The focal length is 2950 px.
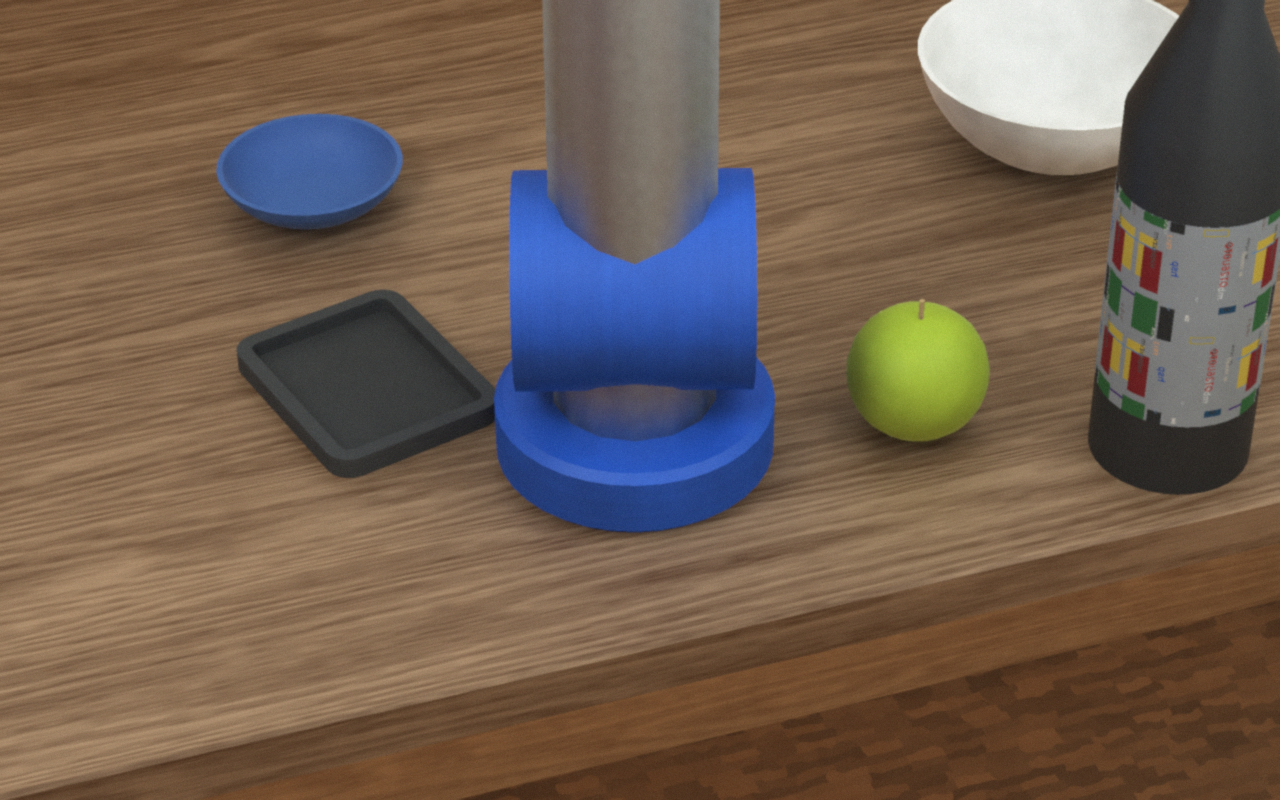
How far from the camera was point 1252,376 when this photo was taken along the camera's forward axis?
1.342 m

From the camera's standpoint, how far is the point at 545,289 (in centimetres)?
128.9

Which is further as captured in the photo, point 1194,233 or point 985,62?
point 985,62

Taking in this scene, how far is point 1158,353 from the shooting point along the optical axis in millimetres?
1324

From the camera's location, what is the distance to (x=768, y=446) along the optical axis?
53.98 inches

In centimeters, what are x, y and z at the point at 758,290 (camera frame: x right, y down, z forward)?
(6.0, -5.6, 150.0)

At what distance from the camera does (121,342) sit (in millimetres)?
1468

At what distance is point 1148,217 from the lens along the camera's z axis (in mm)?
1288

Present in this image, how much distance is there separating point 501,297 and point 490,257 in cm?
3.6

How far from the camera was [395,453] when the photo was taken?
1388 millimetres

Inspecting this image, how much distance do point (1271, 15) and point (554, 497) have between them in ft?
1.997

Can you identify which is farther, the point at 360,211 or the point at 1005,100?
the point at 1005,100

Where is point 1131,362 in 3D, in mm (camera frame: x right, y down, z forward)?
(223, -17, 1336)

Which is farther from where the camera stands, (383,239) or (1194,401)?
(383,239)

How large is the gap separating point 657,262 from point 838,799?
108.8 centimetres

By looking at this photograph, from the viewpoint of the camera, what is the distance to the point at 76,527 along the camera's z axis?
4.447 ft

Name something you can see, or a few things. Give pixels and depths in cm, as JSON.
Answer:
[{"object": "tray", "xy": [366, 383], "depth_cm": 143.5}]

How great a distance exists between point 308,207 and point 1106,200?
422mm
